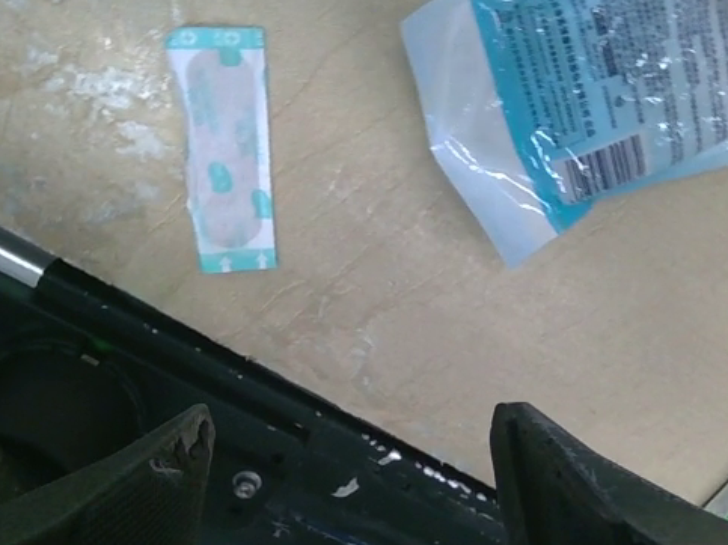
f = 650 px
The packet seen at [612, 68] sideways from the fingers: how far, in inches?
right by 3.0 inches
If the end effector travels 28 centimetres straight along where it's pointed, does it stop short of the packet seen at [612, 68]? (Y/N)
N
